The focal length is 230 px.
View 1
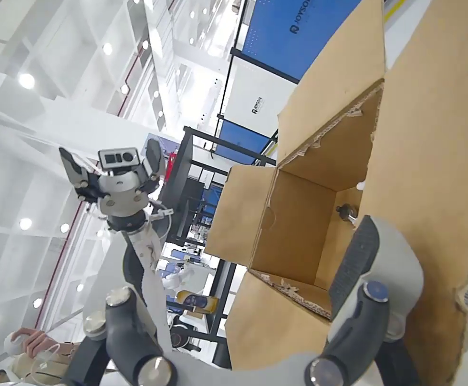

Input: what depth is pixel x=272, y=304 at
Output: 0.280 m
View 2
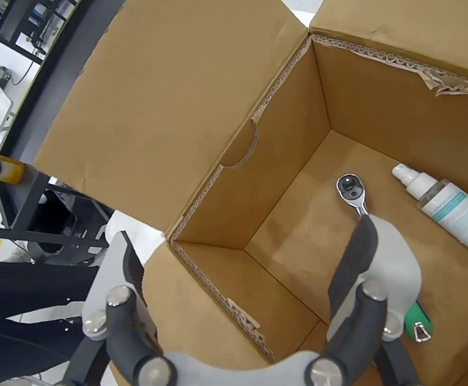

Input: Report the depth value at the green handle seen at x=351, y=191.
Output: 0.277 m
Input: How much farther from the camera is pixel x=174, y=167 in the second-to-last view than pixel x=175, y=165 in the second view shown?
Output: 0.737 m
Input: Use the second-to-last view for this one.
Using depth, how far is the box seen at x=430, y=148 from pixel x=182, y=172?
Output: 1.008 m
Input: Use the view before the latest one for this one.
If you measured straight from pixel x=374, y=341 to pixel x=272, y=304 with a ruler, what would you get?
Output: 0.243 m
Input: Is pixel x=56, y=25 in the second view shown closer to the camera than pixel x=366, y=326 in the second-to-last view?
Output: nope
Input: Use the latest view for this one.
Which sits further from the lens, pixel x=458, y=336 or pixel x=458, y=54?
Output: pixel x=458, y=336
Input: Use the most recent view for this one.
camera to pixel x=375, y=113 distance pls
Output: 0.228 m
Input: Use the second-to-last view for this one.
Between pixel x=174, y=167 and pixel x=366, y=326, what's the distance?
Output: 0.941 m
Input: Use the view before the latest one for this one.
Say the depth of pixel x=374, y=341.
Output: 0.059 m
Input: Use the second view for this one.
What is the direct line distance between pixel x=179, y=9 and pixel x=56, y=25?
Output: 2.835 m
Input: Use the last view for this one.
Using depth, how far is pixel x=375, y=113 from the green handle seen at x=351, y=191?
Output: 0.095 m
